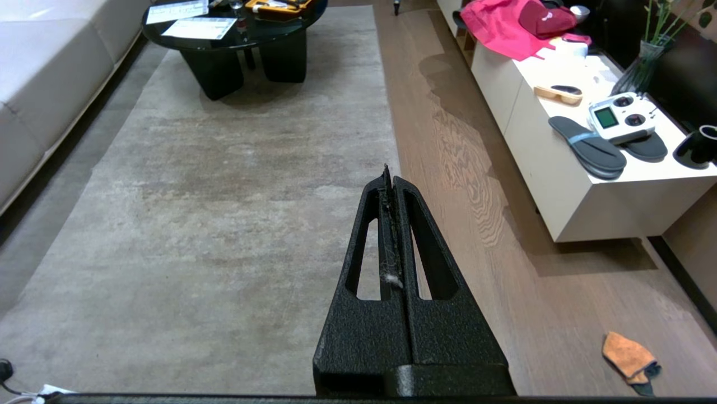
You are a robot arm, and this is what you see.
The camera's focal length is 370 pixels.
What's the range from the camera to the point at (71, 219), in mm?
around 1527 mm

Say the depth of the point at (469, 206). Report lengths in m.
around 1.512 m

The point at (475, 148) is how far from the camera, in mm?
around 1746 mm

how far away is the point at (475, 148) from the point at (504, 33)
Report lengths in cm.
around 51.2 cm

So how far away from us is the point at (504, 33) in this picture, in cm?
around 157.2 cm

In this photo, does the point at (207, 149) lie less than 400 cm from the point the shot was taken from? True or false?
true

